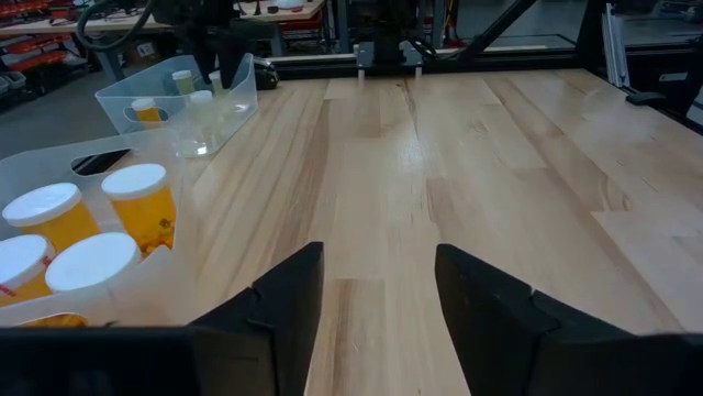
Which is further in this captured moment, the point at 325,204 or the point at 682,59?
the point at 682,59

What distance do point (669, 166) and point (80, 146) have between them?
58.0 cm

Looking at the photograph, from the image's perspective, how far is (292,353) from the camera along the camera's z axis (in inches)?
2.80

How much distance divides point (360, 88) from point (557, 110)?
0.31 m

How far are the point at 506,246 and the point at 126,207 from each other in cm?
30.1

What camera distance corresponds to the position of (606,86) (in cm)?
57.7

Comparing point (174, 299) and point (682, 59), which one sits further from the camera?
point (682, 59)

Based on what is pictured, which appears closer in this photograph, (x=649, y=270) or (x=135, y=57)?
(x=649, y=270)

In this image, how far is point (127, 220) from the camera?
27.5cm

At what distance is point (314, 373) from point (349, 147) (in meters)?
0.29

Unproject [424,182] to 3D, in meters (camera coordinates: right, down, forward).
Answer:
(0.074, -0.021, 0.377)

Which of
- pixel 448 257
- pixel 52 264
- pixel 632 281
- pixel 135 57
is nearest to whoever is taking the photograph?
pixel 448 257

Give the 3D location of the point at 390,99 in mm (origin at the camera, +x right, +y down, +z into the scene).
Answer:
(59, -165, 575)

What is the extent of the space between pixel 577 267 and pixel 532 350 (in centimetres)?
25.5

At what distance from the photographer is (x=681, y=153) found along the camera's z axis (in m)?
0.39

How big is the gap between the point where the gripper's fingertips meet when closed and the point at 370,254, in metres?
0.19

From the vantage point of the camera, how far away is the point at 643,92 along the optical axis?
0.51 meters

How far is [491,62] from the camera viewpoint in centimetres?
66.0

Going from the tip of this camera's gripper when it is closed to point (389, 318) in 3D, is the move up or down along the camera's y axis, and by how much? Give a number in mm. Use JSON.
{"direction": "down", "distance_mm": 62}

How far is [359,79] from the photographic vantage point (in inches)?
26.37

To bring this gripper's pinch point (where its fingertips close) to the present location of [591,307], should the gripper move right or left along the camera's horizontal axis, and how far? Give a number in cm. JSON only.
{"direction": "right", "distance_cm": 15.4}

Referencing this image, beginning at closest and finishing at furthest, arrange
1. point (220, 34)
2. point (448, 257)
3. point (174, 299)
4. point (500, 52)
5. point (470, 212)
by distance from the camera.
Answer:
point (448, 257)
point (174, 299)
point (470, 212)
point (220, 34)
point (500, 52)

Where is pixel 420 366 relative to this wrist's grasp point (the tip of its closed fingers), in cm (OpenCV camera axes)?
(3.1, 8.3, 10.9)

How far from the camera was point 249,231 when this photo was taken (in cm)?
32.7

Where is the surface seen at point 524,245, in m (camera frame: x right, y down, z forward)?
(0.141, 0.037, 0.294)

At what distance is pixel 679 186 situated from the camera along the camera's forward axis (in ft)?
1.13

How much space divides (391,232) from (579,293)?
148 mm
